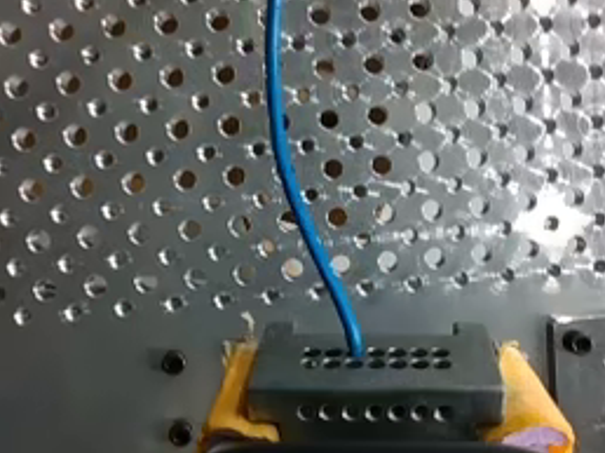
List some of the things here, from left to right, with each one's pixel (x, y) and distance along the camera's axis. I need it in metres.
black screw: [174, 362]; 0.294 m
black screw: [181, 430]; 0.298 m
gray metal block: [451, 386]; 0.111 m
black screw: [575, 341]; 0.295 m

